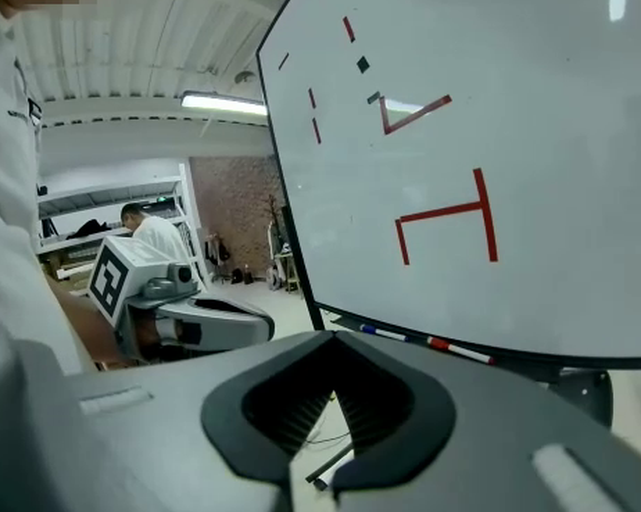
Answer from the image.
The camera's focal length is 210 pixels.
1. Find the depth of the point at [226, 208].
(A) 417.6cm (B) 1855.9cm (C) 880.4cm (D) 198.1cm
(A)
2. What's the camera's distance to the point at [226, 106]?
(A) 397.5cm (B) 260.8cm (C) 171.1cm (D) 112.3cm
(C)
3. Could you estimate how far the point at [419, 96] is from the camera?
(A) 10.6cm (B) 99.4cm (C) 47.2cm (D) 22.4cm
(D)
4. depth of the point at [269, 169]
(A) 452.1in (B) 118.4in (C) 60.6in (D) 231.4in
(B)
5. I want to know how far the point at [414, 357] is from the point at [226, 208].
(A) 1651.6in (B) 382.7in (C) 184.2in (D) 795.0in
(C)
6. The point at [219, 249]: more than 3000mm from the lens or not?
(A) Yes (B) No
(A)
